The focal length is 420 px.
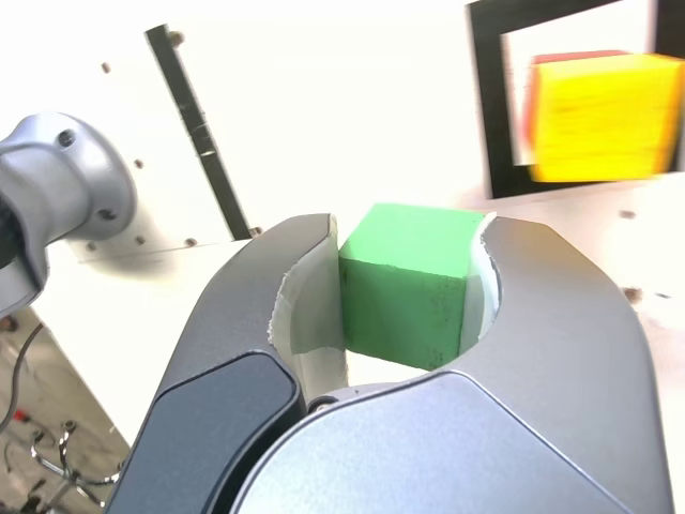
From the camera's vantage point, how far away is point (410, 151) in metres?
0.25

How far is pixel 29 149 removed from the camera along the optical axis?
297mm

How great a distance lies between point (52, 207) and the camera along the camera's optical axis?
288mm

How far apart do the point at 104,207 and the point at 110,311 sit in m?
0.14

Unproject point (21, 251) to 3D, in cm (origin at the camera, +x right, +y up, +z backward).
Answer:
(-20.8, 0.4, -27.1)

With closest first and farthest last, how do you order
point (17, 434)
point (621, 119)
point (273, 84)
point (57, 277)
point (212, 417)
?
point (212, 417)
point (621, 119)
point (273, 84)
point (57, 277)
point (17, 434)

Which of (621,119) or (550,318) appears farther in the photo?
(621,119)

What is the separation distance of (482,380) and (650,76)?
13.6 centimetres

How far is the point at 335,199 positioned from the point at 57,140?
0.682ft

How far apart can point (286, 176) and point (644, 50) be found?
207 millimetres

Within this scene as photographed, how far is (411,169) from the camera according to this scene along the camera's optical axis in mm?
259

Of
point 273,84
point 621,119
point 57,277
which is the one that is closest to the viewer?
point 621,119

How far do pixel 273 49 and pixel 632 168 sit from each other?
0.645ft

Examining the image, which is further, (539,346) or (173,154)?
(173,154)

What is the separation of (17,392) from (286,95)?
266.5cm

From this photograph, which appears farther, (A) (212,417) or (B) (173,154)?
(B) (173,154)

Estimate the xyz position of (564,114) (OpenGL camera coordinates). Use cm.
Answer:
(8.1, 5.2, -14.9)

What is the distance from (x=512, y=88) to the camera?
22.2cm

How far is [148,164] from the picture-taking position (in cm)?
31.2

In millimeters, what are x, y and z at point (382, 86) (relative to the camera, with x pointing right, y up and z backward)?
(25, 99, -240)

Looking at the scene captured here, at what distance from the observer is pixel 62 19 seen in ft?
0.90

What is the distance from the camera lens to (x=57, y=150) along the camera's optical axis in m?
0.30

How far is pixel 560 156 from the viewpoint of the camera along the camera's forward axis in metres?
0.16
